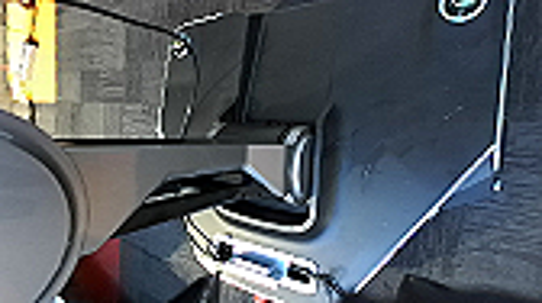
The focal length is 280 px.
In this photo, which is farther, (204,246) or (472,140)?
(204,246)

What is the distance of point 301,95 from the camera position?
534 mm

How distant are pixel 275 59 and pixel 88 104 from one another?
44.84 inches

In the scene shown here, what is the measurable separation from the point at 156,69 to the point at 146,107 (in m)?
0.159

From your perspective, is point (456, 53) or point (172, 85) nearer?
point (456, 53)

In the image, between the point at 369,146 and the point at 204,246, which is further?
the point at 204,246

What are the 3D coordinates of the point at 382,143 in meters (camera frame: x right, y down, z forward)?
(0.182, -0.016, 0.429)

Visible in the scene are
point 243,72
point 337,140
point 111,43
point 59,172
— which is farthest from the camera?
point 111,43

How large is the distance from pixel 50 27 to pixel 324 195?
1.693m

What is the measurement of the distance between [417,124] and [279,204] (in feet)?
0.885

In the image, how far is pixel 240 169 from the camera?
338mm

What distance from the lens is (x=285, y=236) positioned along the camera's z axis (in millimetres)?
481

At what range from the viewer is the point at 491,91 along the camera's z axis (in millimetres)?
366

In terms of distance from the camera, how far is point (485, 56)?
0.372m

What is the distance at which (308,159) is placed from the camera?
429 millimetres

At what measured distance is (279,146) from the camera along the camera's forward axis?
0.376m

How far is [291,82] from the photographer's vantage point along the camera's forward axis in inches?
21.64

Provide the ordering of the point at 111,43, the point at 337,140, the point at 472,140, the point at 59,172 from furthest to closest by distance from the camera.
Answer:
1. the point at 111,43
2. the point at 337,140
3. the point at 472,140
4. the point at 59,172

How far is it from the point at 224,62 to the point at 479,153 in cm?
47.8

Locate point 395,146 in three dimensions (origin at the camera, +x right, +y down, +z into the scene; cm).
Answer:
(19.7, -1.1, 42.0)

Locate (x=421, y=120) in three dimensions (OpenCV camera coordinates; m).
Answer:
(0.228, -0.048, 0.406)

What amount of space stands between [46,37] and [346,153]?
1722mm

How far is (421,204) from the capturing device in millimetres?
397
